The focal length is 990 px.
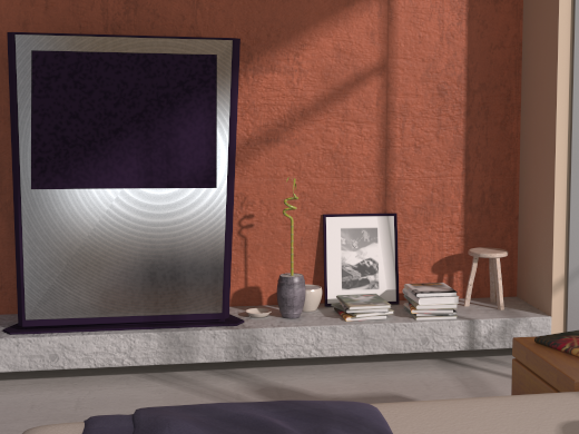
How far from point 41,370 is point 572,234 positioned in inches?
118

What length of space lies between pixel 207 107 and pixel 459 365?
2.05 m

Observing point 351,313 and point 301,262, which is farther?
point 301,262

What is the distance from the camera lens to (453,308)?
5.92m

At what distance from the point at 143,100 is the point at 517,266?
2.57 metres

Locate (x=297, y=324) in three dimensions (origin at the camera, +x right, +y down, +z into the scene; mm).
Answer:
(51, 594, 5566)

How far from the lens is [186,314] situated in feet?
18.1

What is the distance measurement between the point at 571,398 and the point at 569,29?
2913 mm

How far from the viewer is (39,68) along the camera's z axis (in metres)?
5.33

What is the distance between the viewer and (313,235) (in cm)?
604

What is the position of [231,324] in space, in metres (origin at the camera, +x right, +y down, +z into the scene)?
(-0.31, 0.59, 5.53)

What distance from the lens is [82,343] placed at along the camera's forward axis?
537 cm

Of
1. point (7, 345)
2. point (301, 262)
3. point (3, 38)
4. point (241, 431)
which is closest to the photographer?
point (241, 431)

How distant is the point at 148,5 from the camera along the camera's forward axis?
5.75 m

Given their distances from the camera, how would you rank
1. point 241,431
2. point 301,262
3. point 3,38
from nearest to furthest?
point 241,431
point 3,38
point 301,262

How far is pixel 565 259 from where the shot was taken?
566cm

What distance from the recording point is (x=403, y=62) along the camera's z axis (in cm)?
598

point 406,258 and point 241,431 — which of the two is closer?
point 241,431

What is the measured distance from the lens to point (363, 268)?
6.04m

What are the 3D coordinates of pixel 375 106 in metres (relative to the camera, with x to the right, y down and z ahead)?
(0.53, -0.68, 5.99)

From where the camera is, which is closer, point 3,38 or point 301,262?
point 3,38

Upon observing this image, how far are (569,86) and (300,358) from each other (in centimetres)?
223

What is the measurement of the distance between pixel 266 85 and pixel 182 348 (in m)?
1.62
